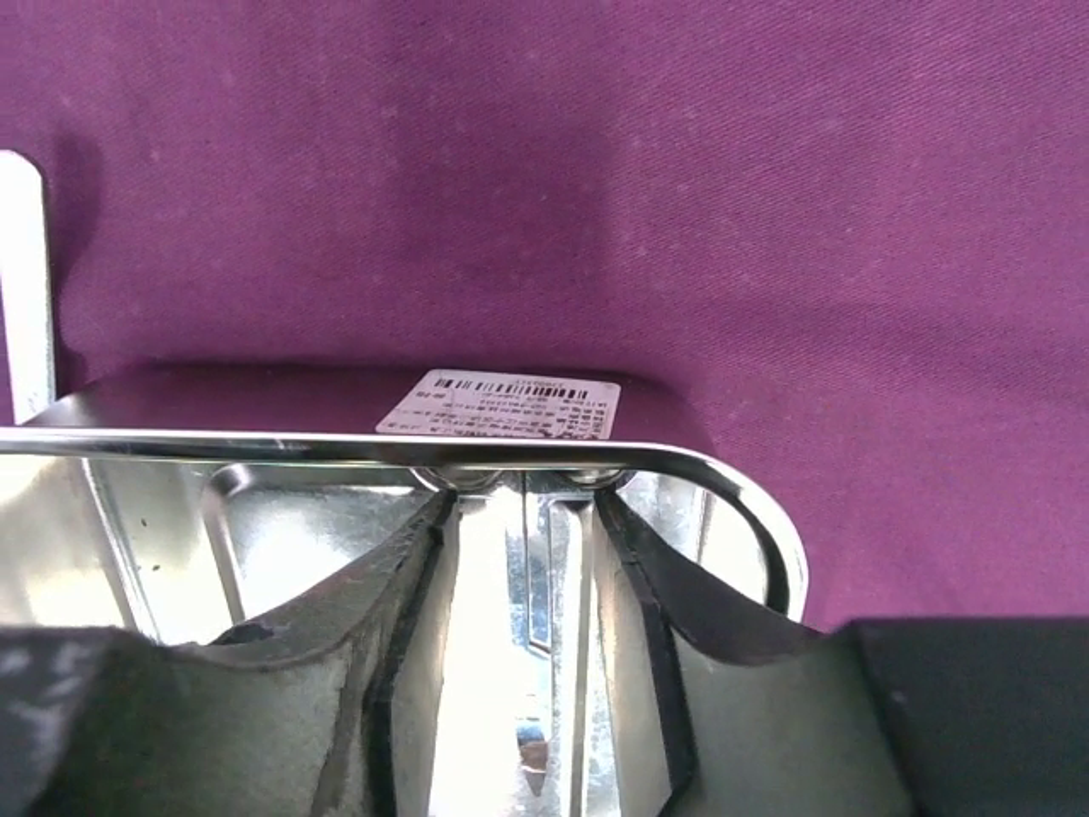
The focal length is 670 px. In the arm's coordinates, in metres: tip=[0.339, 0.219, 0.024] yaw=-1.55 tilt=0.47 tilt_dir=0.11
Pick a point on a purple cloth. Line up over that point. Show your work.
Purple cloth: pixel (800, 213)
Going straight down, the gripper lands at: (528, 497)
Error right in the image ≈ 0.051 m
Error up in the image ≈ 0.064 m
Image right, in the arm's axes = (cos(yaw), sin(yaw)) = (cos(-1.55), sin(-1.55)) = (0.021, -1.000)
Image up, in the arm's axes = (-sin(yaw), cos(yaw)) = (1.000, 0.021)
Move = error right × image right + error up × image up = 0.051 × (0.021, -1.000) + 0.064 × (1.000, 0.021) = (0.065, -0.050) m
New position = tip + move = (0.339, 0.219) + (0.065, -0.050) = (0.404, 0.169) m
Length of the move = √(0.065² + (-0.050)²) = 0.082 m
Lined up before the move (within 0.02 m)? 0.082 ≥ 0.02, so no
